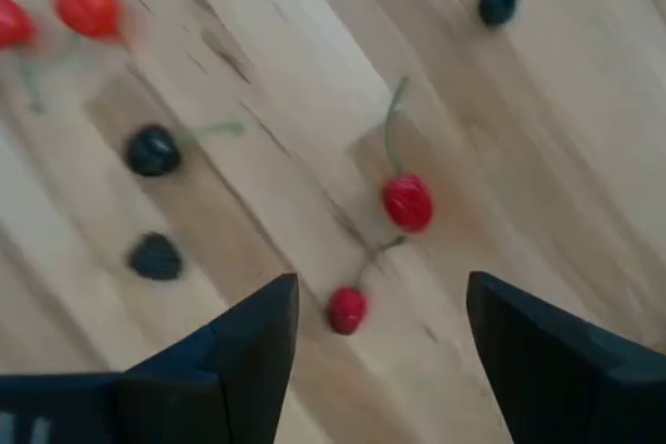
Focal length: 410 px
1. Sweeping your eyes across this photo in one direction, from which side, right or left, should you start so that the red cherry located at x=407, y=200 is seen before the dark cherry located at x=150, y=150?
Right.
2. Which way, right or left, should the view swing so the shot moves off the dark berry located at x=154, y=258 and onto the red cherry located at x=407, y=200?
Right.
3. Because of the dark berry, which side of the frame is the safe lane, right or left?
Right.
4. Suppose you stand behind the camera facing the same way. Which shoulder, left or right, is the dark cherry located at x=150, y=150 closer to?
Left.
